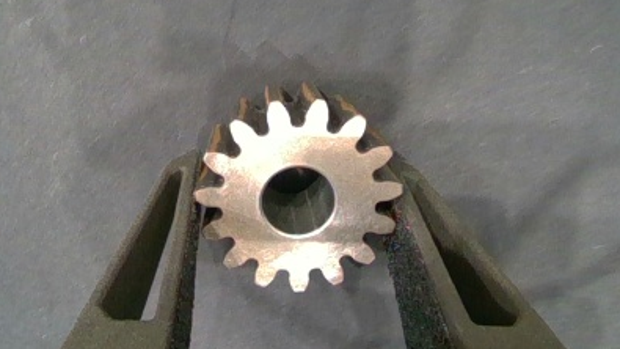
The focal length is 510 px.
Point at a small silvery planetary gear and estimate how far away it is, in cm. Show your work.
Position in the image: (280, 139)
Edges: (213, 142), (371, 232)
Size in the image = √((371 - 213)² + (232 - 142)²) = 182 px
Real size ≈ 3.9 cm
Depth = focal length × real size / size in the image = 510 × 3.9 / 182 = 10.9 cm
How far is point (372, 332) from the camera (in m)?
0.152
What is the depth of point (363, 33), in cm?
12.3
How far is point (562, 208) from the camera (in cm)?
13.9
